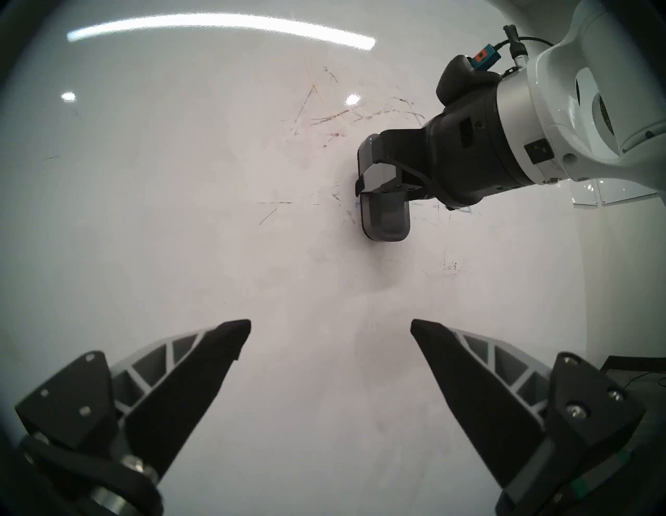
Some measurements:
[request] Please tell me the depth of the spot at pixel (x=308, y=392) as seen from the camera.
[reply] About 10.3 inches
[request] Estimate depth: the spot at pixel (x=563, y=281).
[reply] About 19.8 inches
[request] whether the spot at pixel (x=368, y=27) is farther from the viewer than the spot at pixel (x=512, y=365)
(Y/N)
[reply] Y
[request] Which is closer to the camera if you compare the spot at pixel (x=257, y=145) and the spot at pixel (x=404, y=147)?
[reply] The spot at pixel (x=404, y=147)
[request] The spot at pixel (x=180, y=383) and the spot at pixel (x=512, y=365): distance?
[reply] About 4.0 inches
[request] From where this photo was taken, how far away is the spot at pixel (x=180, y=383)?
[reply] About 2.7 inches
[request] What is the direct line distance between the spot at pixel (x=368, y=27) and the spot at pixel (x=308, y=392)?
[reply] About 20.8 inches
